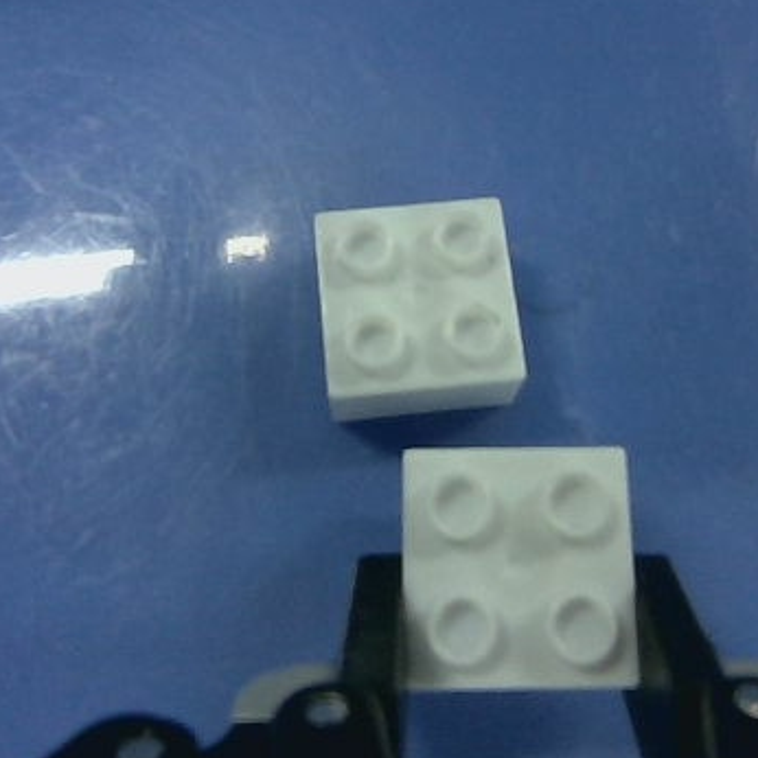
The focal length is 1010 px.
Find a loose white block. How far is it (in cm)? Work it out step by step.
Pixel: (417, 305)
Edge pixels: (409, 207), (430, 410)
Apparent size = √((430 - 409)² + (410 - 207)²) = 204 px
Actual size ≈ 3.4 cm
Distance = focal length · actual size / apparent size = 1010 · 3.4 / 204 = 16.8 cm
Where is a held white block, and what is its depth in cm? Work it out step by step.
Pixel: (515, 570)
Edge pixels: (520, 448), (520, 691)
Apparent size = 691 - 448 = 243 px
Actual size ≈ 3.2 cm
Distance = focal length · actual size / apparent size = 1010 · 3.2 / 243 = 13.3 cm
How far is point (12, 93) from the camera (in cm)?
19.6
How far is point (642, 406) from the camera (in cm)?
18.2
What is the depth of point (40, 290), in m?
0.182
